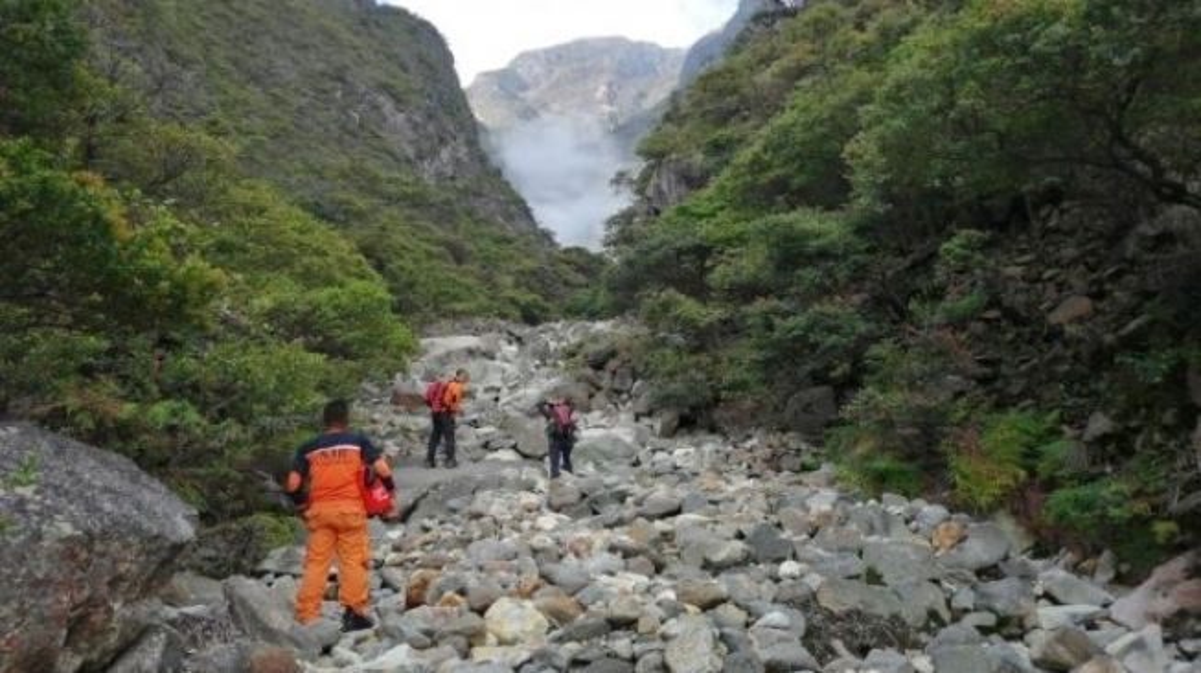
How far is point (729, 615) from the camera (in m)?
7.87
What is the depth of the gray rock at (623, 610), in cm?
771.9
